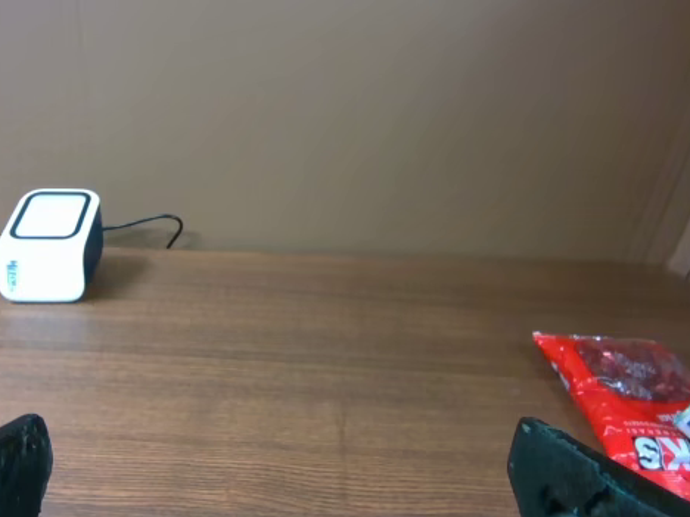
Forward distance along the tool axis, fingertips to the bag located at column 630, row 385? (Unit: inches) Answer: About 8.8 inches.
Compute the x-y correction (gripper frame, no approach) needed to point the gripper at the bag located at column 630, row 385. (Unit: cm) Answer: 26.8 centimeters right / 16.5 centimeters down.
